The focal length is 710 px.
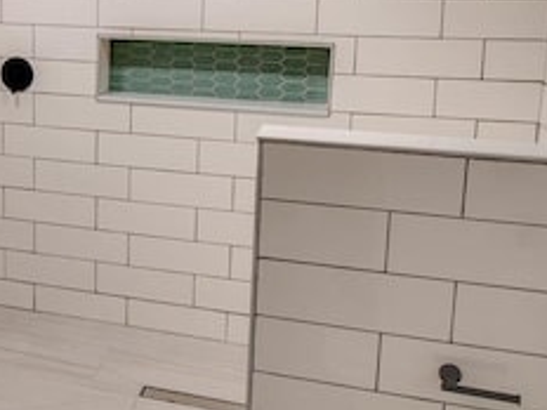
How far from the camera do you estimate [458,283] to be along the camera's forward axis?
5.28 feet

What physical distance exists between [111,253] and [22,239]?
421mm

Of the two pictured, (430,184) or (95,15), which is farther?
(95,15)

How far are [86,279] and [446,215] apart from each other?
1.93m

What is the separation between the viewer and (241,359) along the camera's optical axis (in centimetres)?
301

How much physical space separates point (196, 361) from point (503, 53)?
162 centimetres

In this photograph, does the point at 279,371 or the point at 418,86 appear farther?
the point at 418,86

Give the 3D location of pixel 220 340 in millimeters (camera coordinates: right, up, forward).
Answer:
(-248, -558, 3105)

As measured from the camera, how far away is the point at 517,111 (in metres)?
2.75

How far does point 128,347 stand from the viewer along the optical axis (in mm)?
2985

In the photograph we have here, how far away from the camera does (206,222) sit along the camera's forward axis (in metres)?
2.96

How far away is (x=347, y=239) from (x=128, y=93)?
1.62 metres

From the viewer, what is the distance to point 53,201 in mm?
2987

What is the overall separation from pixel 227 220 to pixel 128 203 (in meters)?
0.42

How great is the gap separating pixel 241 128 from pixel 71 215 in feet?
2.74

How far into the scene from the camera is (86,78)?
2824 millimetres

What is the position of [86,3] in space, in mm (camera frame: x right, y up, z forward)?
(-759, 822, 2740)

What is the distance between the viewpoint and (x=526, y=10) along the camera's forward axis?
2.63 meters

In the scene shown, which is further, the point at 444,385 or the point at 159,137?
the point at 159,137

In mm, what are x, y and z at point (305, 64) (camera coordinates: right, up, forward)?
(109, 557, 2846)

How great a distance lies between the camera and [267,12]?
8.93 feet
